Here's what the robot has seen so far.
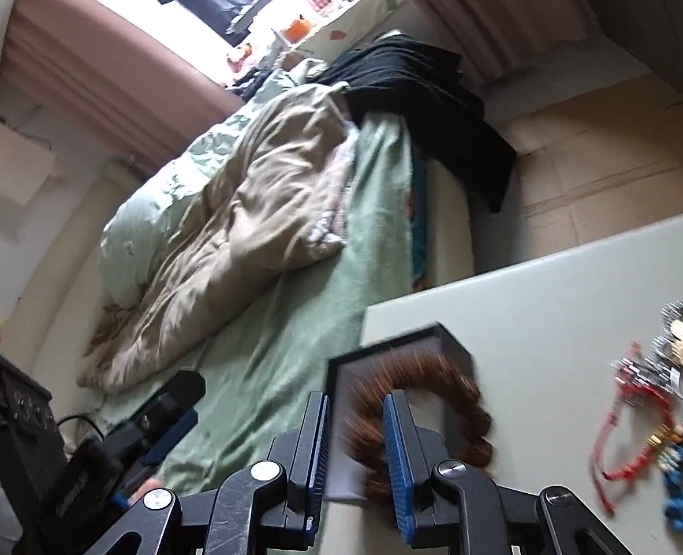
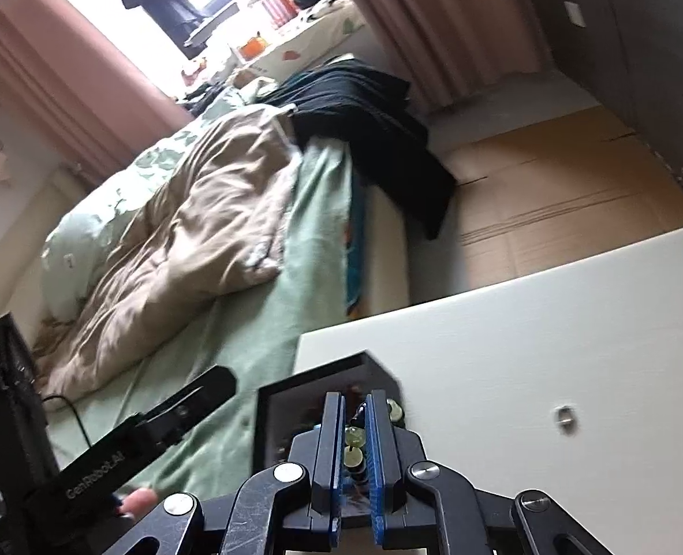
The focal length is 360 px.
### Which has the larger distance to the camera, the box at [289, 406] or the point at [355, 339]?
The point at [355, 339]

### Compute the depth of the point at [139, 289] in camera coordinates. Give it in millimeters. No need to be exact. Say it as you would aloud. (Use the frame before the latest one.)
One thousand two hundred forty-five millimetres

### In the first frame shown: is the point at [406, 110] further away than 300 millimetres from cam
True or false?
True

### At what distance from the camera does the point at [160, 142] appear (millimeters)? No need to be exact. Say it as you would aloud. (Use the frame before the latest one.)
One thousand eight hundred ninety-seven millimetres

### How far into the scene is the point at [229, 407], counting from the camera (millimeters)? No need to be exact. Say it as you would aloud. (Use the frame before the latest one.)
Four hundred sixty millimetres

